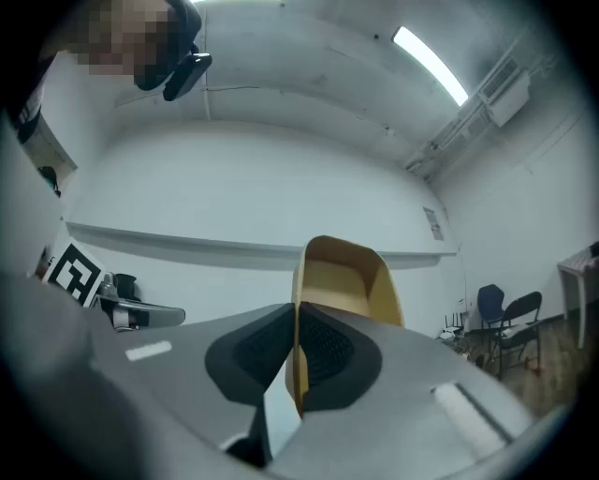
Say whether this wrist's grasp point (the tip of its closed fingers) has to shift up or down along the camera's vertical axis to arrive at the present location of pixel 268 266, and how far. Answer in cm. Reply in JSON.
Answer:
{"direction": "down", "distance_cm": 17.2}

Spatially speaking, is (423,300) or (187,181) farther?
(423,300)

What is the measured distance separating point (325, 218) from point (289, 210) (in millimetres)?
304

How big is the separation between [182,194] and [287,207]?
2.878 feet

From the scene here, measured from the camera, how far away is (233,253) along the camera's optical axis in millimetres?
1035

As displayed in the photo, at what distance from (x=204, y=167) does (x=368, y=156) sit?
2064mm

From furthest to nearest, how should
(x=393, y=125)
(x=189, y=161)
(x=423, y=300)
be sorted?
1. (x=393, y=125)
2. (x=423, y=300)
3. (x=189, y=161)

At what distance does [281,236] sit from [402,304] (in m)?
1.410

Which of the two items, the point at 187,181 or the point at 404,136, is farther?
the point at 404,136

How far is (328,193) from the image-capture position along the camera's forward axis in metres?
1.281

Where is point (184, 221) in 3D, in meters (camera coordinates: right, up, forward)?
(-0.845, 0.117, 0.866)

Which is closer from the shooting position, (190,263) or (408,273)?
(190,263)

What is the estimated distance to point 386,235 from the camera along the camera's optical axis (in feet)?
4.194

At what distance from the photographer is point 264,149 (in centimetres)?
130.5

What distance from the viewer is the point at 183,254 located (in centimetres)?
92.1

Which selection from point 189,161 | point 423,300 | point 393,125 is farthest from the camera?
point 393,125

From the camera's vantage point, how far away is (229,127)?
132.5 centimetres

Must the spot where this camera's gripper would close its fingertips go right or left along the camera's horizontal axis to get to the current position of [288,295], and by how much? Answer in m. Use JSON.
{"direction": "left", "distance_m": 0.079}

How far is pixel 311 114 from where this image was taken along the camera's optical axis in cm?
138.0

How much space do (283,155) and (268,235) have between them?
905mm

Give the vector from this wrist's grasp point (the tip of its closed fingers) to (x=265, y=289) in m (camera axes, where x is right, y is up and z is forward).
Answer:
(-0.251, -0.328, 0.890)

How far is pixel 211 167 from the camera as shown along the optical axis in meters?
1.078

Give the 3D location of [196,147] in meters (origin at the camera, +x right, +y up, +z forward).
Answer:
(-1.074, 0.928, 1.118)

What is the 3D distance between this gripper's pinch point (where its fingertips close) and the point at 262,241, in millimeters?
898

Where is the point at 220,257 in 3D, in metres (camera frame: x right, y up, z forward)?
(-0.613, -0.151, 0.997)

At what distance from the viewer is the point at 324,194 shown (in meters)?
1.265

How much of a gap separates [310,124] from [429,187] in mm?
2450
